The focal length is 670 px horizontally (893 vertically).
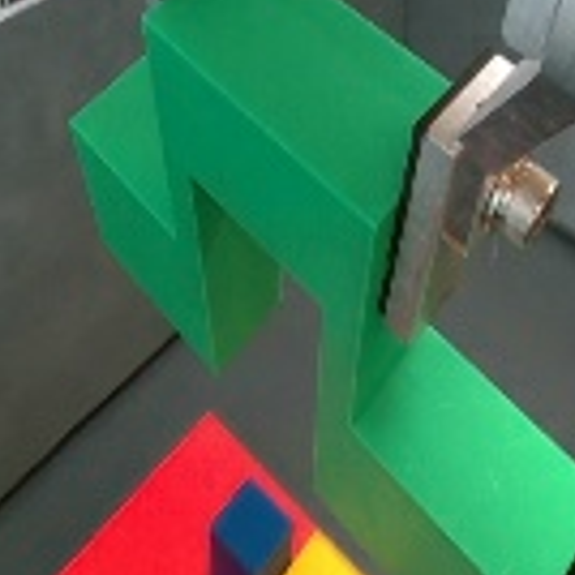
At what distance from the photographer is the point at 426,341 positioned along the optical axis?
17.8cm

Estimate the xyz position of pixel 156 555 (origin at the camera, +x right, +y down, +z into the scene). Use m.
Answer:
(-0.073, 0.112, 0.369)

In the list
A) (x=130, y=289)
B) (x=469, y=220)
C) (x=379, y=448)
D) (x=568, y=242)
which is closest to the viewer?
(x=469, y=220)

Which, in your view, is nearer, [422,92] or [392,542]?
[422,92]

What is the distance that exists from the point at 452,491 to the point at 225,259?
0.079 meters

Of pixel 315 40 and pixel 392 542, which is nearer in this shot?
pixel 315 40

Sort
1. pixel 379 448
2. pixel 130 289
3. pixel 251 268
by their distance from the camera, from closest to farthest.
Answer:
pixel 379 448 → pixel 251 268 → pixel 130 289

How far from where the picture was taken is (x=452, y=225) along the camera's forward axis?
4.58 inches

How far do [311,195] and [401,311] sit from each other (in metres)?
0.025

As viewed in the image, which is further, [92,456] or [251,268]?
[92,456]

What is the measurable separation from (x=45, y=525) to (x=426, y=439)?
0.341 metres

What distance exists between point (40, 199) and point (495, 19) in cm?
44.1

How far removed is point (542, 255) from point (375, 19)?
0.761ft

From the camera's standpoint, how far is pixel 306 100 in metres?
0.135

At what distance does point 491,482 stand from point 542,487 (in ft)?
0.039

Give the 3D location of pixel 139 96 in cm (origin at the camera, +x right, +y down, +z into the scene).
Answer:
(-4.8, -4.7, 21.9)

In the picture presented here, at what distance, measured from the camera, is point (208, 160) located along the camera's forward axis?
0.505ft

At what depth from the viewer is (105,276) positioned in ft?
1.584

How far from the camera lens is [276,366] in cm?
51.6

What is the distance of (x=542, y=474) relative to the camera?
6.40 inches

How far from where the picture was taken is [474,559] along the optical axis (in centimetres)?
15.3

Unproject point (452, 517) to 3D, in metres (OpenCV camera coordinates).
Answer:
(0.038, 0.040, 0.157)

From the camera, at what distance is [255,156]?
0.451 ft
